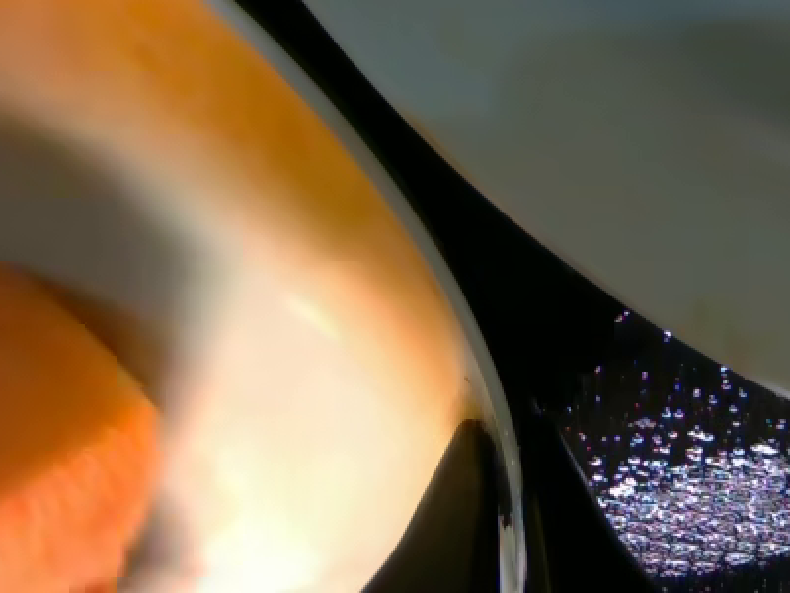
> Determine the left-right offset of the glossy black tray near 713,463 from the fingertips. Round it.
right 0.03 m
